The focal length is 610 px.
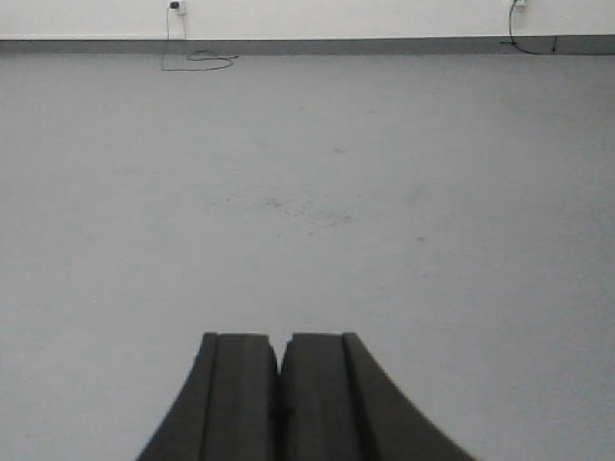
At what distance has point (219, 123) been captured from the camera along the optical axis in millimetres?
2853

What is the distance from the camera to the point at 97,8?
4.16 metres

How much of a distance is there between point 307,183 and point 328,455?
212.1 cm

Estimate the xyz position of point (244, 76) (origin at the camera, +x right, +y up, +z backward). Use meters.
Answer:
(-0.363, 0.892, -3.516)

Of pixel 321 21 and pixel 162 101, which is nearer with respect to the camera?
pixel 162 101

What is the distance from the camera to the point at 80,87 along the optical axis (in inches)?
141.72

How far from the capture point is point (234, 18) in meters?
3.88

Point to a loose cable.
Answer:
(194,59)

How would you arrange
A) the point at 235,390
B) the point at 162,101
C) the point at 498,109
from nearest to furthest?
the point at 235,390 < the point at 498,109 < the point at 162,101

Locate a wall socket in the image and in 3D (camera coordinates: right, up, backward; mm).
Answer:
(178,5), at (-834, 1460, -3927)

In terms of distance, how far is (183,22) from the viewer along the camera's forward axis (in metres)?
4.01

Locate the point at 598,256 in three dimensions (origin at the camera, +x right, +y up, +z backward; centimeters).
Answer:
(77.9, -6.9, -169.4)

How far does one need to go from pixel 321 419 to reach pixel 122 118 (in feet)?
10.22

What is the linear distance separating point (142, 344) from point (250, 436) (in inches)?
57.55

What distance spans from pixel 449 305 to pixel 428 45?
2.41 m

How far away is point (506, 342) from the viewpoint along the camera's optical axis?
4.689ft

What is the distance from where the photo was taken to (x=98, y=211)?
2.15 metres

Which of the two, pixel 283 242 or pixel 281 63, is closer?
pixel 283 242

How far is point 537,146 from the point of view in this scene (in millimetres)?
2350
